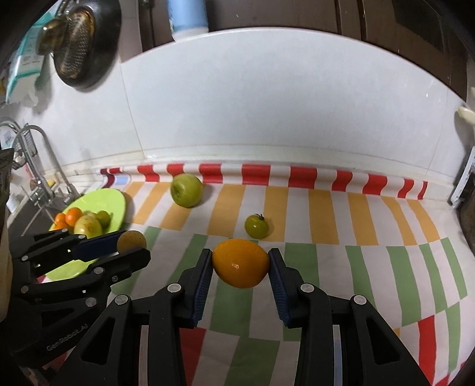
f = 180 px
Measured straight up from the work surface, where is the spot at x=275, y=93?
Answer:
Approx. 14.3 cm
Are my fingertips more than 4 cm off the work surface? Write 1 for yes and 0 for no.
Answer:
1
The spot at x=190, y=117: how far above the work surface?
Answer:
Approx. 11.1 cm
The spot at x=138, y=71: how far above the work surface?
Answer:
Approx. 21.5 cm
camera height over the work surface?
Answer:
Approx. 18.0 cm
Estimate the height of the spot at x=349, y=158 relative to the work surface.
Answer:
Approx. 5.0 cm
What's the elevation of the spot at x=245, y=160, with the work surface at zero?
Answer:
Approx. 4.0 cm
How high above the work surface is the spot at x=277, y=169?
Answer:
Approx. 3.3 cm
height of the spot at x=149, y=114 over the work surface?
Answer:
Approx. 13.1 cm
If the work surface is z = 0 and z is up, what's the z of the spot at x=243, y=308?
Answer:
Approx. 0.0 cm
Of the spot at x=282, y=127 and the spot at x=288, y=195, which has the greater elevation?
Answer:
The spot at x=282, y=127
